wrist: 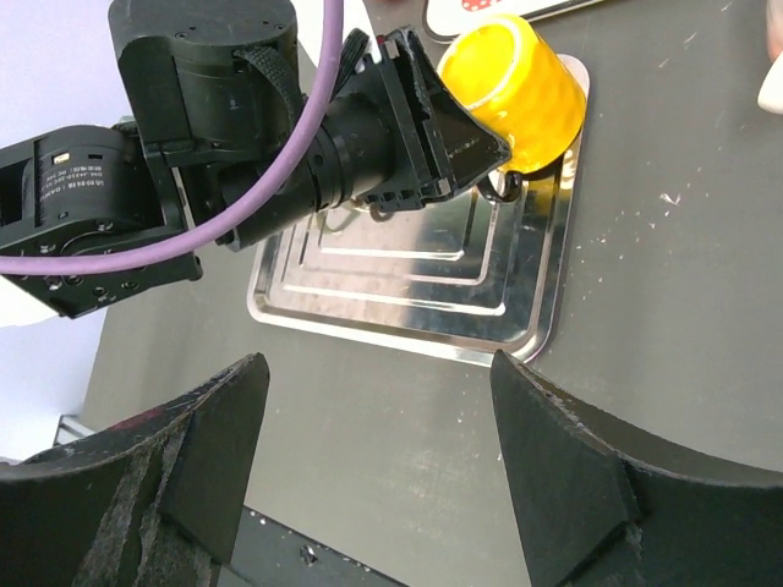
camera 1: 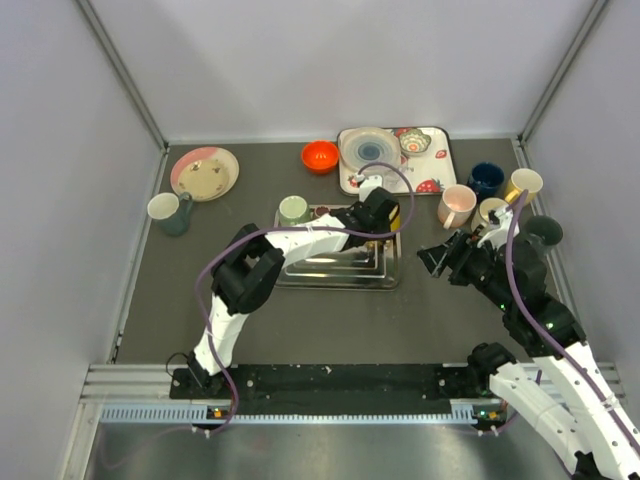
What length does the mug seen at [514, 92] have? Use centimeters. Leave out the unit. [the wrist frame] 10.7
